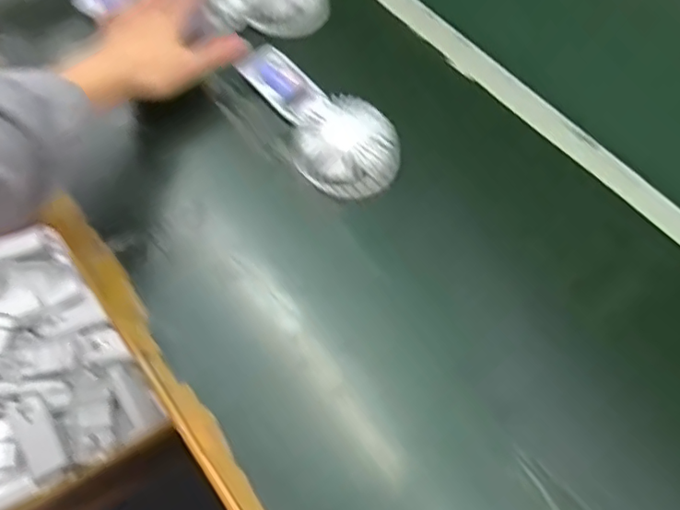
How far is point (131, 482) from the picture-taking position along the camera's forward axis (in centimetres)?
58.2

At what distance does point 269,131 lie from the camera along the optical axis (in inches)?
21.56

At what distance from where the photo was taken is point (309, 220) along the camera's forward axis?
1.774 feet

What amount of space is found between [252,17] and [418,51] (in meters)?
0.179

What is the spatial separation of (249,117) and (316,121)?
0.089 meters

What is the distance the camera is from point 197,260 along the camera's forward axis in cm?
49.2

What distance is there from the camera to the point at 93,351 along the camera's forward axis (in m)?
0.681

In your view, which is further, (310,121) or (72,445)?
(72,445)

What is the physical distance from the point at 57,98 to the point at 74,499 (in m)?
0.420

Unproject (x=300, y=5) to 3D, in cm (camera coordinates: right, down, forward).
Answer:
(-4.1, -26.3, 57.9)

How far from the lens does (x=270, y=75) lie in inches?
21.08

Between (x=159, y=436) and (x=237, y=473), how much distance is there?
242mm

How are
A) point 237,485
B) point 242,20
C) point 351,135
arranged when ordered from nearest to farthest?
point 237,485 → point 351,135 → point 242,20

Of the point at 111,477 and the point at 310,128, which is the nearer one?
the point at 310,128

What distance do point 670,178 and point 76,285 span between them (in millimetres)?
745

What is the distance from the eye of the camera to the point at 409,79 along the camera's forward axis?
1.916 ft

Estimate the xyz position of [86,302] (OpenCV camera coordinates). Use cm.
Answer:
(-33.9, 6.3, 73.3)

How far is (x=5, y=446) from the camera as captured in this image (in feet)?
2.138

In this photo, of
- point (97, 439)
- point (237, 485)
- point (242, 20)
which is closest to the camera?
point (237, 485)

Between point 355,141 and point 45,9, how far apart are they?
469mm

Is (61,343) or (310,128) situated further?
(61,343)

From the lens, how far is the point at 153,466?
588 mm

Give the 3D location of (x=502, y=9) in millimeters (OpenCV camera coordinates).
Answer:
(385, -582, 1301)
